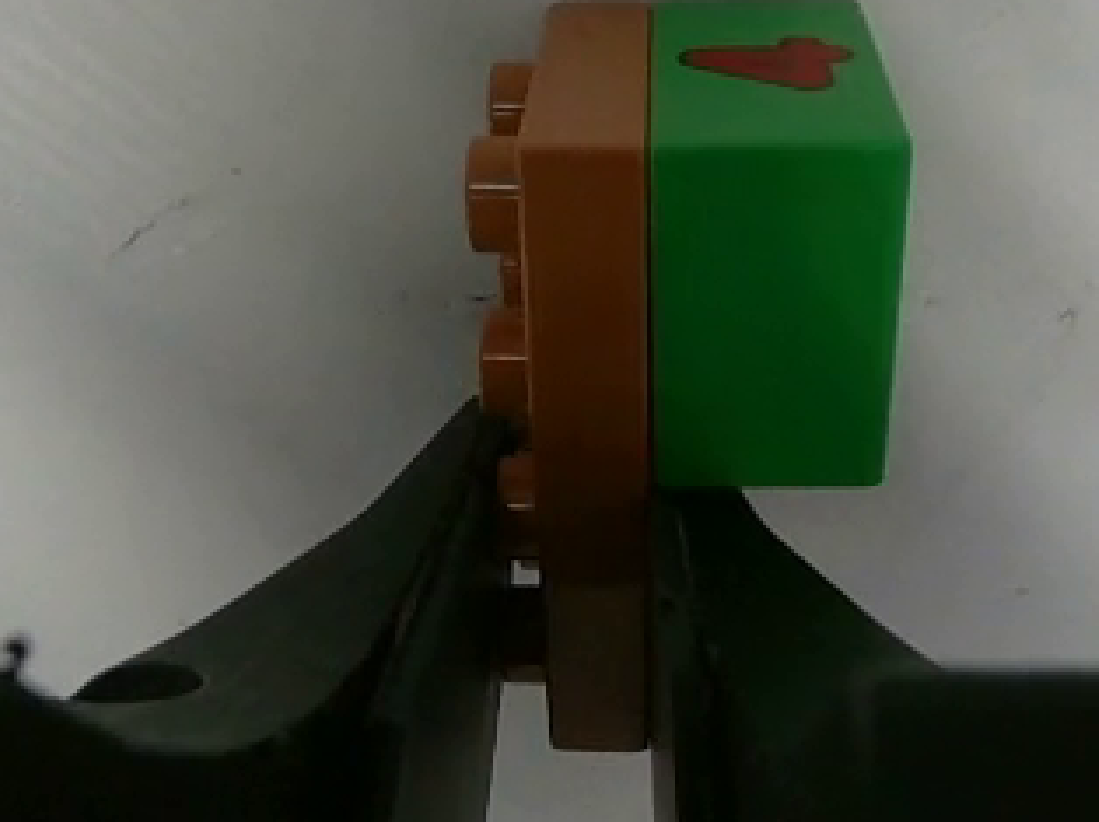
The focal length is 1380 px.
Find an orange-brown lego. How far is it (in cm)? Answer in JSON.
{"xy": [554, 176], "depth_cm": 10.3}
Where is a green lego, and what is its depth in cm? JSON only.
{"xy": [782, 138], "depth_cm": 10.1}
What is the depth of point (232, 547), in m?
0.159
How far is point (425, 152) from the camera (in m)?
0.134
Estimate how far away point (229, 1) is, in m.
0.126
